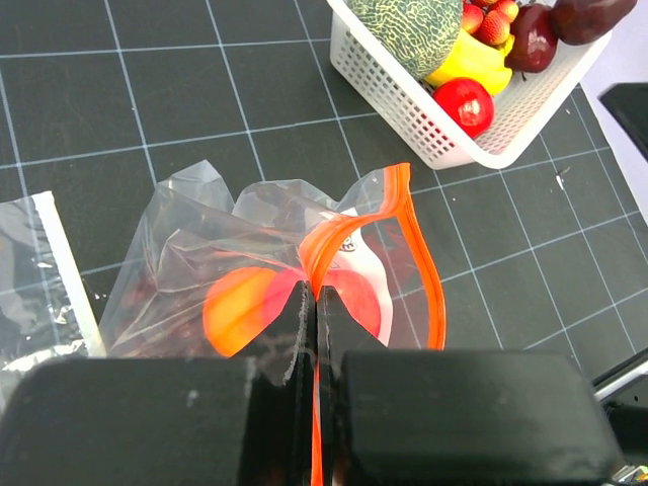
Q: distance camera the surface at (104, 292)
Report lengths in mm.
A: 337 millimetres.
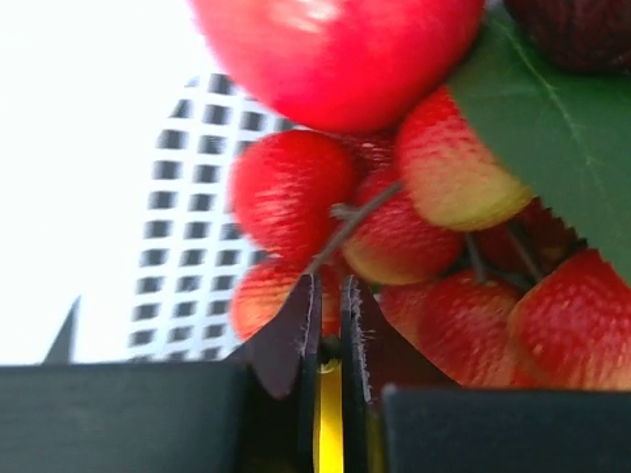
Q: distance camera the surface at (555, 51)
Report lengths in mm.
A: 101 millimetres.
